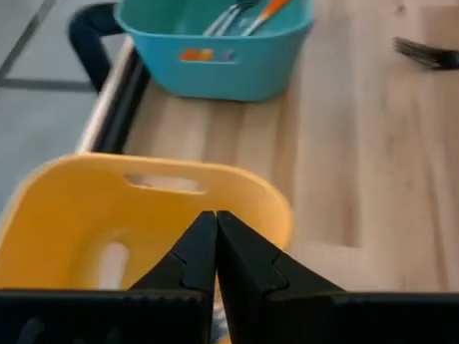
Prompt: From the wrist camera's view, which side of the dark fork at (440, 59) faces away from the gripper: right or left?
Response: Right

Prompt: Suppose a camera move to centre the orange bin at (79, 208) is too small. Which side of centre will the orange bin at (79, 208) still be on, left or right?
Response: Left

